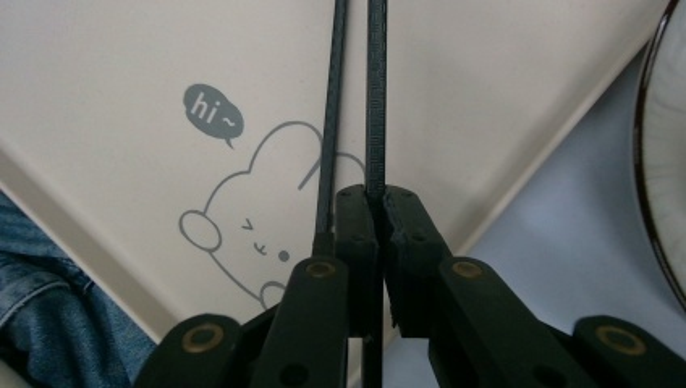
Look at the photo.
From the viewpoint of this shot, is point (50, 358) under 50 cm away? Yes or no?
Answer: yes
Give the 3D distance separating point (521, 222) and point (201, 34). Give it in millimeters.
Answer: about 150 mm
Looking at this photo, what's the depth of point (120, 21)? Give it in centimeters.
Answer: about 15.9 cm
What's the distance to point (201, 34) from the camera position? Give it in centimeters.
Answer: about 15.0 cm
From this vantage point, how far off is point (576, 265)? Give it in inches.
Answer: about 4.8 in
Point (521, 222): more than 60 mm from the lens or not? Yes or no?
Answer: yes
